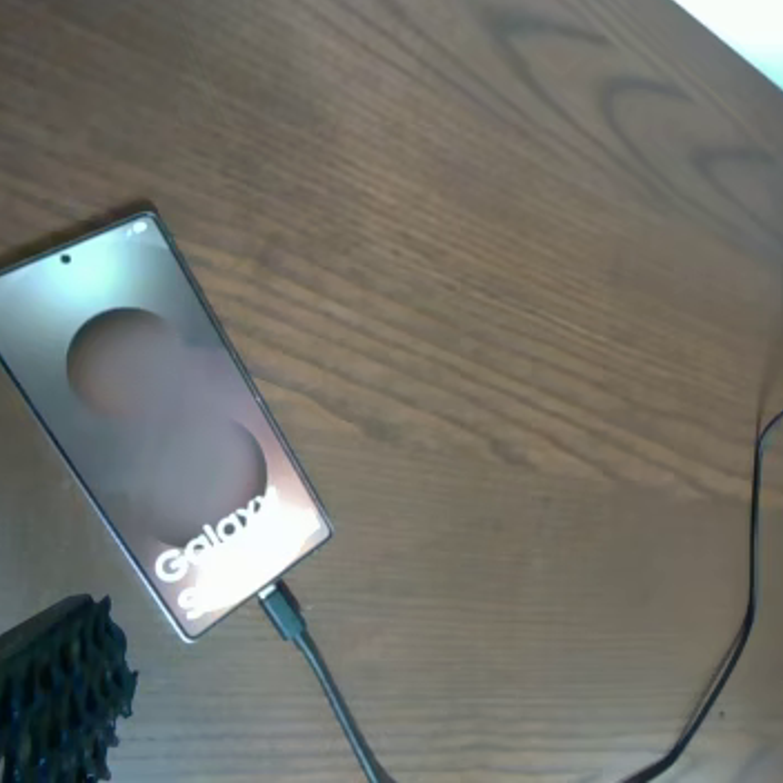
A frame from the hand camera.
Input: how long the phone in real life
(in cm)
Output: 16.0
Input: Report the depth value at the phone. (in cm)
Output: 27.8
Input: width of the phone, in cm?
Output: 7.7
